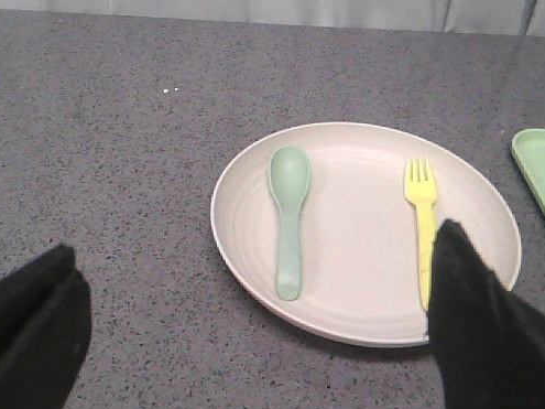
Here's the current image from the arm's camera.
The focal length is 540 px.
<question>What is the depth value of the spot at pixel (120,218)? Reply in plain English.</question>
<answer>The estimated depth of the spot at pixel (120,218) from the camera is 0.431 meters.</answer>
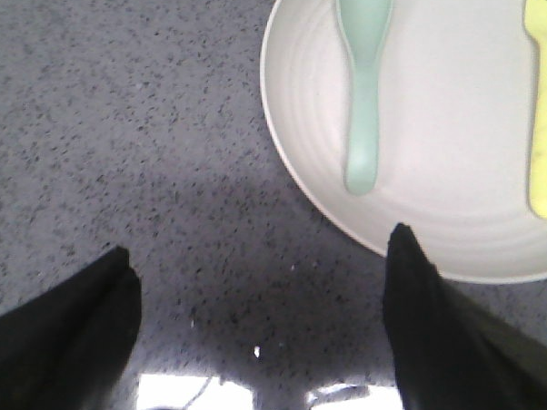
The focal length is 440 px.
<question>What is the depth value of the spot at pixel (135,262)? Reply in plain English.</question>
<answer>The estimated depth of the spot at pixel (135,262) from the camera is 0.249 meters.</answer>
